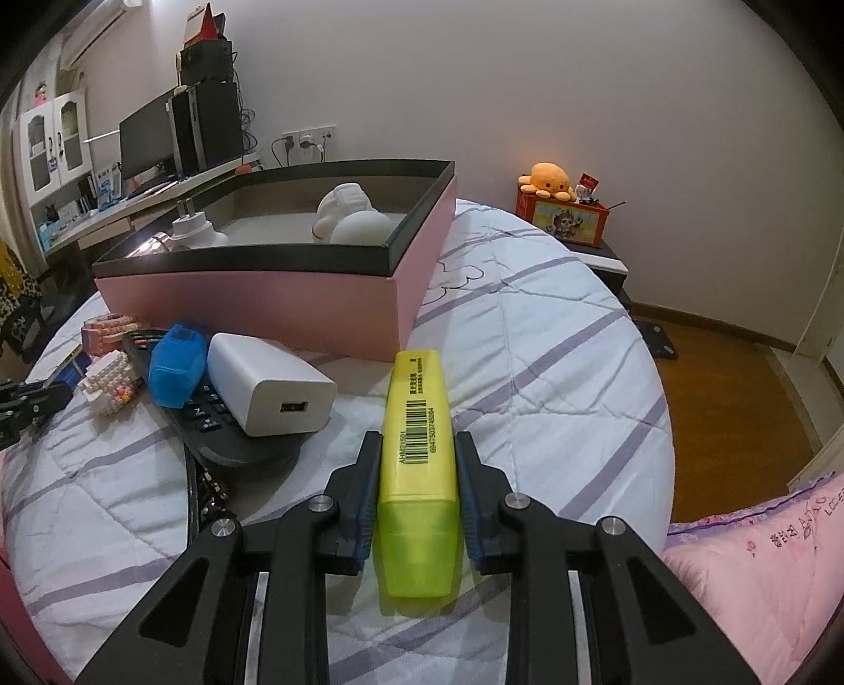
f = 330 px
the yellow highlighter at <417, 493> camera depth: 88 millimeters
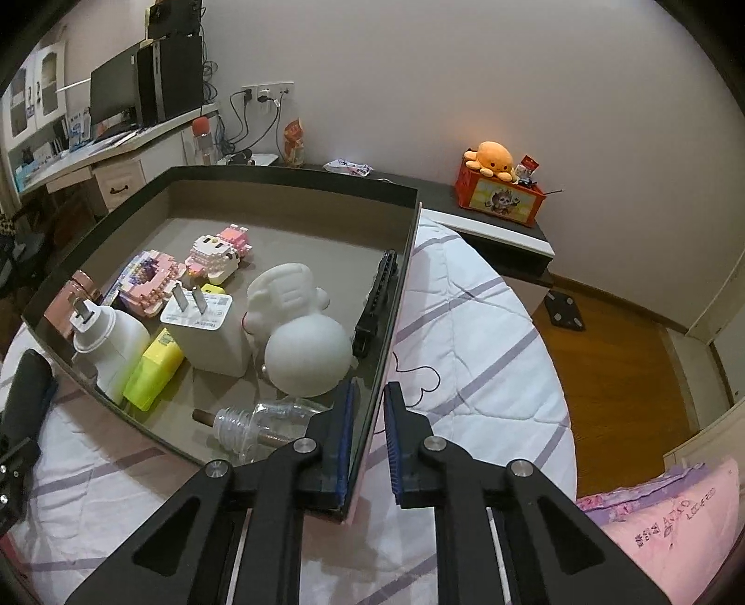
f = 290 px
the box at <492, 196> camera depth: 929 millimeters
